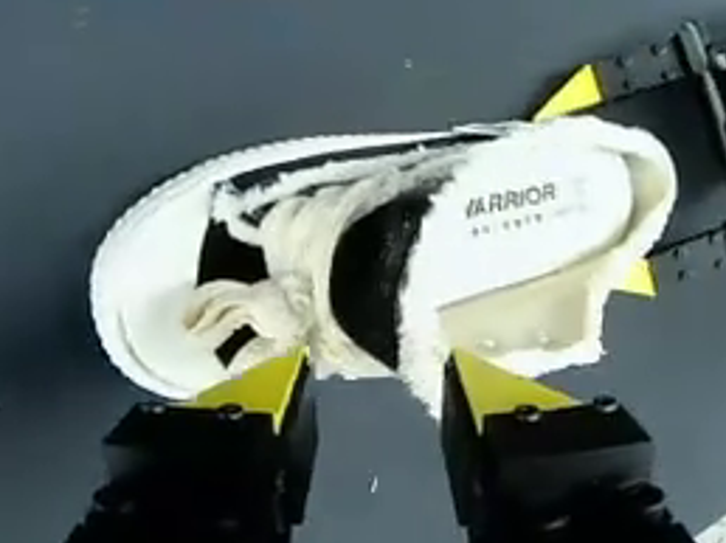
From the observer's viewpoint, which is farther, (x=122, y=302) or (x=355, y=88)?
(x=355, y=88)

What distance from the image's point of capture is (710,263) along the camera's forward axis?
0.873 feet

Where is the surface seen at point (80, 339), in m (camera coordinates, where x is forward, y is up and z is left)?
(0.244, -0.035, 0.125)

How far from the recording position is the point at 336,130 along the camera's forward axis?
265 mm

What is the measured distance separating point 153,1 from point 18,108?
0.263ft

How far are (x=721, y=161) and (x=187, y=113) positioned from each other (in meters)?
0.261

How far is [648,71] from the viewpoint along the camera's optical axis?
261 mm

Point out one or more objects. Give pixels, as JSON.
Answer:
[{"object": "laces", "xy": [220, 308]}]

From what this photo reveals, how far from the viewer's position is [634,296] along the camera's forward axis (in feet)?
1.030

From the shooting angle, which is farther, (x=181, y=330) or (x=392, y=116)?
(x=392, y=116)

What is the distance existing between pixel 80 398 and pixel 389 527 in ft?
0.528

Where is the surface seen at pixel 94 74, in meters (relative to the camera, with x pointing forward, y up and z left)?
(0.236, 0.083, 0.122)

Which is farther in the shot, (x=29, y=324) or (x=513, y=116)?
(x=513, y=116)

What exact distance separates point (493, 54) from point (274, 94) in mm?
114

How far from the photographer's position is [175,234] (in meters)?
0.210

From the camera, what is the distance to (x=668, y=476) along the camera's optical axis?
0.334 m

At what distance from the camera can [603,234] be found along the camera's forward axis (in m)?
0.270

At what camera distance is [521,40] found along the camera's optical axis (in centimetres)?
28.6
